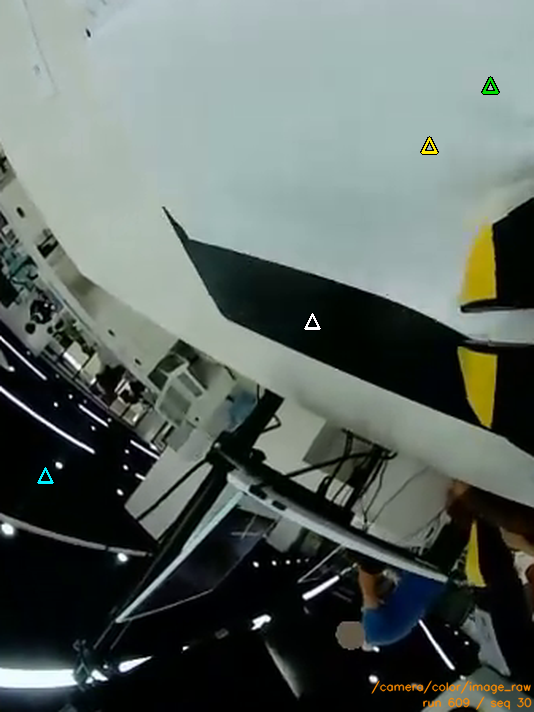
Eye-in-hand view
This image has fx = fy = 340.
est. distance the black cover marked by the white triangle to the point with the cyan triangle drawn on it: 483 centimeters
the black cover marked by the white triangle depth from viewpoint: 24 centimeters
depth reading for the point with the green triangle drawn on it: 5 centimeters
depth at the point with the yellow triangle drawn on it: 9 centimeters
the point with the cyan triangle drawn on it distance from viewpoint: 359 centimeters
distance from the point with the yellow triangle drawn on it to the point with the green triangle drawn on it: 3 centimeters
